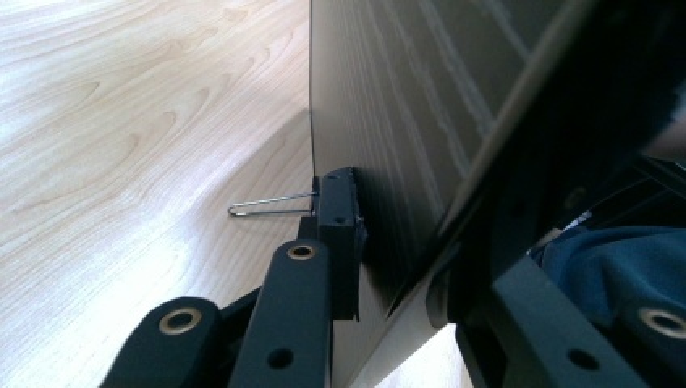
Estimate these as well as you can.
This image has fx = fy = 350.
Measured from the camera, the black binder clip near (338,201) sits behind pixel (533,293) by 30 mm.
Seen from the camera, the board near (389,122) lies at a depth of 85 mm.
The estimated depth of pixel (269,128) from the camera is 353 mm.
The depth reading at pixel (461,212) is 53 mm.
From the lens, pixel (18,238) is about 215 mm away.
